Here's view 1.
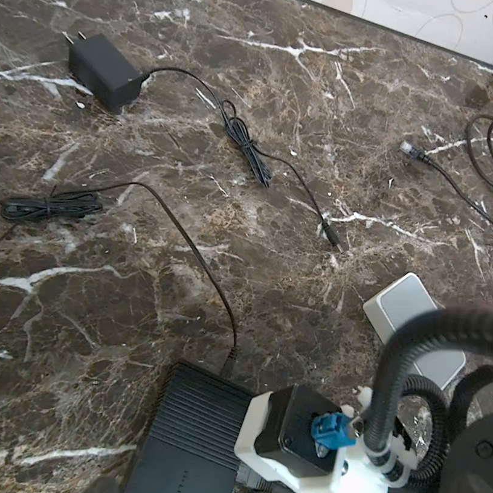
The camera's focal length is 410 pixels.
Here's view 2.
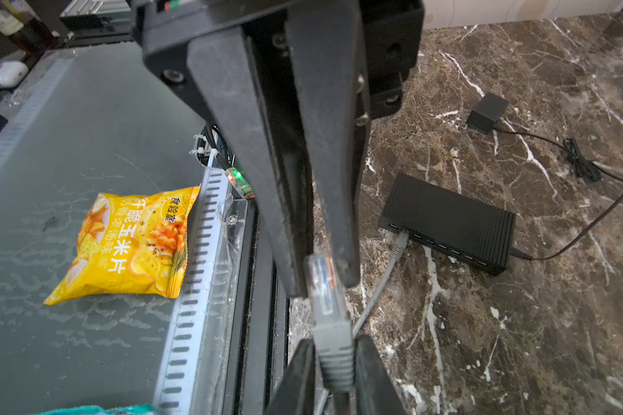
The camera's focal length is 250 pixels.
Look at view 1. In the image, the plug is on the left.
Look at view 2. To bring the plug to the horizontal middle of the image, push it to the left.
